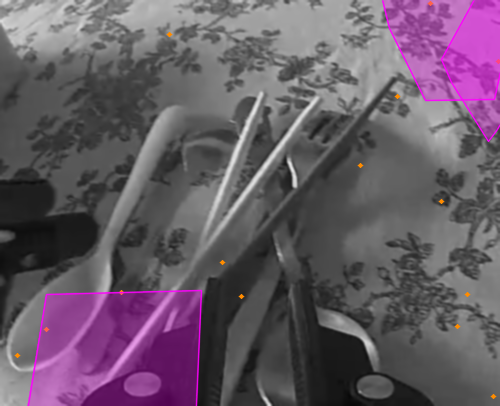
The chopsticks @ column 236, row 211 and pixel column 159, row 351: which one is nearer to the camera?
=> Pixel column 159, row 351
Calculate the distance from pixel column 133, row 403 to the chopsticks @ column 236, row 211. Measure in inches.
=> 5.1 inches
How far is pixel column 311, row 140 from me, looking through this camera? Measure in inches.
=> 8.9 inches
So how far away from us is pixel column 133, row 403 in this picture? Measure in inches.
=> 2.9 inches
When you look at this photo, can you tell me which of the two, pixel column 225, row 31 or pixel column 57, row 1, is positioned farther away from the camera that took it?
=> Pixel column 57, row 1
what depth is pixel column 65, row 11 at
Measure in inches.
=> 13.7 inches
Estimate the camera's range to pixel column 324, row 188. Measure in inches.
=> 8.4 inches
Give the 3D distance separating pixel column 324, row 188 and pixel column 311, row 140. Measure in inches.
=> 1.1 inches
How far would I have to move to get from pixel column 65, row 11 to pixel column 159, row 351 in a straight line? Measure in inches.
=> 13.6 inches
